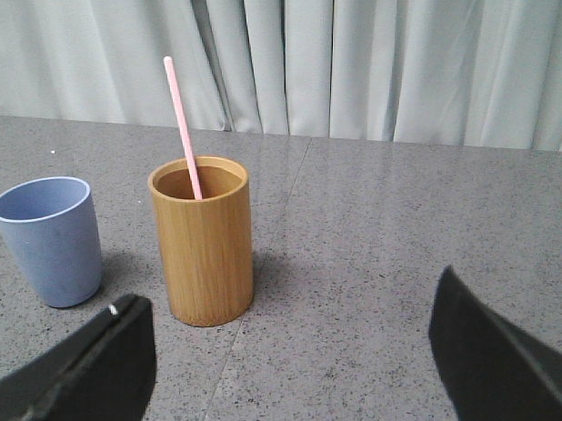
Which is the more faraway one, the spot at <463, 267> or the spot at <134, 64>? spot at <134, 64>
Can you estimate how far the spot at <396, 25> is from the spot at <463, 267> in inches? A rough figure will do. 15
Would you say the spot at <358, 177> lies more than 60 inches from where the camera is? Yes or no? No
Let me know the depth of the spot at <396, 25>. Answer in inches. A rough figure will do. 26
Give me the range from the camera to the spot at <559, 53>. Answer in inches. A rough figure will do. 26
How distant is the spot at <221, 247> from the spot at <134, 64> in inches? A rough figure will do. 21
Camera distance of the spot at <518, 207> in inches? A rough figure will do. 23
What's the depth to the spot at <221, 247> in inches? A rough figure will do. 14
